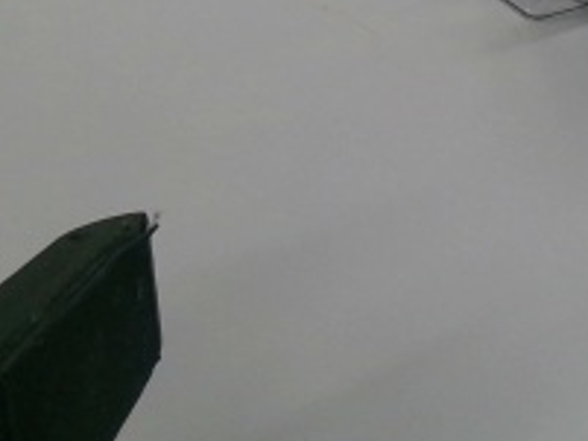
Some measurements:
Of the spot at (x=106, y=159) and the spot at (x=463, y=296), the shallower in depth is the spot at (x=463, y=296).
The depth of the spot at (x=431, y=27) is 14 inches.
A straight line from the spot at (x=516, y=275) to the spot at (x=384, y=275) would be 2 inches long.
Along the camera's viewing axis, the spot at (x=516, y=275) is 9 inches out.
The camera is separated from the spot at (x=176, y=316) by 9 inches.
